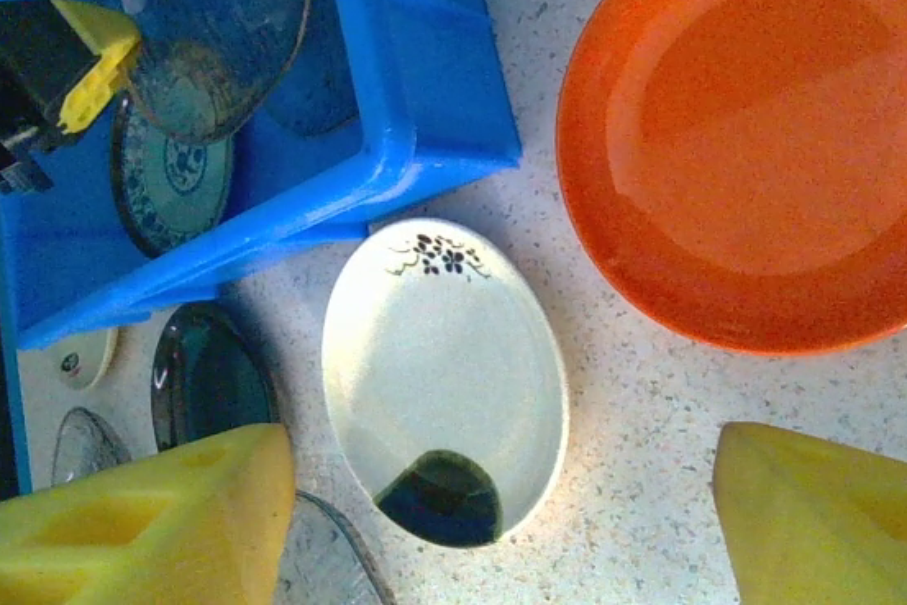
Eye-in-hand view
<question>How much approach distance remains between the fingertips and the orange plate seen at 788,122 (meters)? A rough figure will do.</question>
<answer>about 0.14m</answer>
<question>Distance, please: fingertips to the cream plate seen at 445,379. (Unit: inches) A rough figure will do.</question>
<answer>about 9in</answer>
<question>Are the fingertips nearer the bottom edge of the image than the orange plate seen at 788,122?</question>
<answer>yes</answer>
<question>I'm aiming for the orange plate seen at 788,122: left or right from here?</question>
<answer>right</answer>
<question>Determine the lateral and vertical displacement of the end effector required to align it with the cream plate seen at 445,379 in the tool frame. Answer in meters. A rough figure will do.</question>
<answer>0.03m left; 0.14m down</answer>
